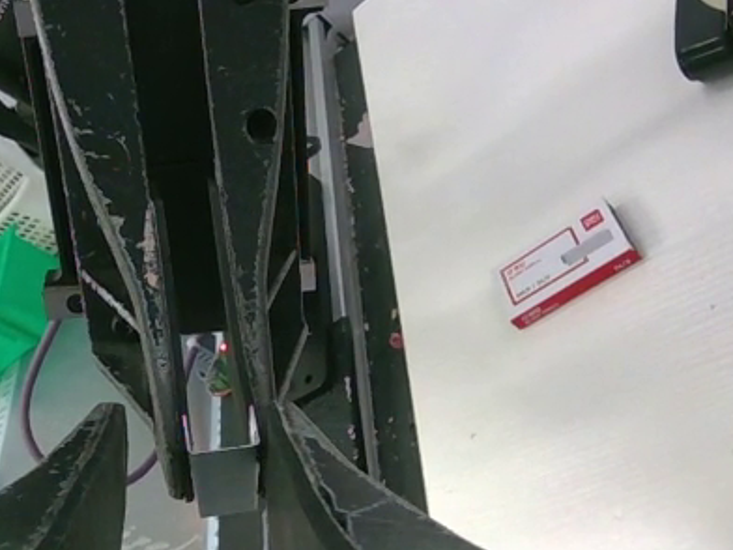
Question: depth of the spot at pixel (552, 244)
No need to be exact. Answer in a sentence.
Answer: As far as I can tell, the spot at pixel (552, 244) is 18 in from the camera.

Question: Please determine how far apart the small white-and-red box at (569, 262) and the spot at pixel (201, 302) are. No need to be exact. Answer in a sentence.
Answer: From the small white-and-red box at (569, 262) to the spot at pixel (201, 302) it is 11 in.

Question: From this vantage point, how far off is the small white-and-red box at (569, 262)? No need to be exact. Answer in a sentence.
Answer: The distance from the camera to the small white-and-red box at (569, 262) is 17 in.

